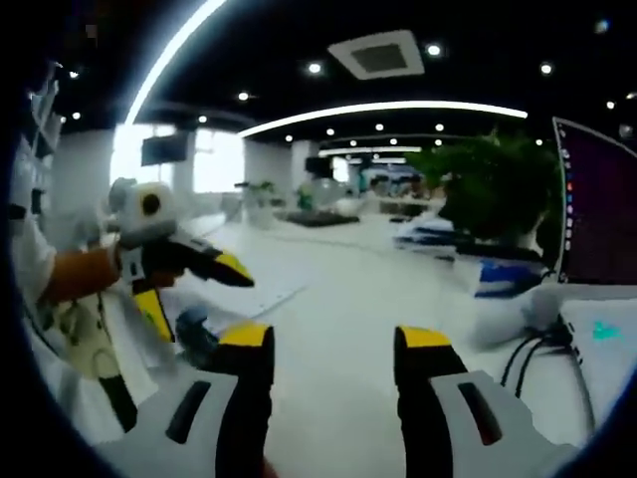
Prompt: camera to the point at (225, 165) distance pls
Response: 4.467m, roughly.

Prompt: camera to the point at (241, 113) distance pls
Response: 3.935m, roughly.

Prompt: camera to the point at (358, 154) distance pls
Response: 5.110m, roughly.

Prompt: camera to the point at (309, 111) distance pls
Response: 4.128m, roughly.

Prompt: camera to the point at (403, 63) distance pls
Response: 1.992m, roughly.

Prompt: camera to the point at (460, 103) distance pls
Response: 2.868m, roughly.

